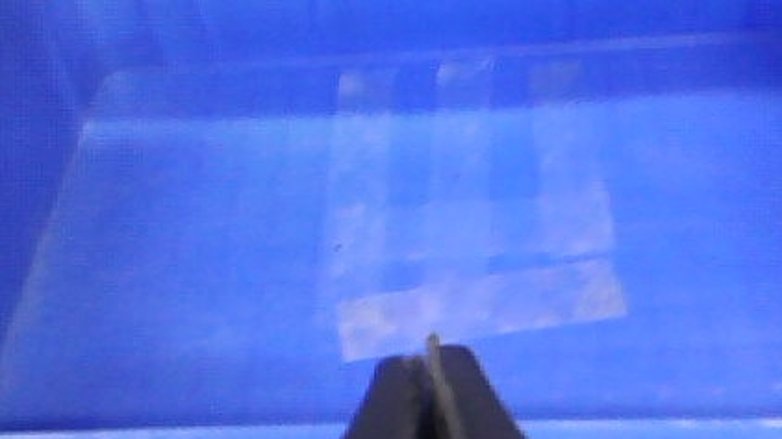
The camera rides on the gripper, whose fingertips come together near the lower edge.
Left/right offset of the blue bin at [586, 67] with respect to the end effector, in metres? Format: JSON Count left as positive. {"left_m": -0.088}
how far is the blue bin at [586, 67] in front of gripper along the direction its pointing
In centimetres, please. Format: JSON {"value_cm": 35.1}
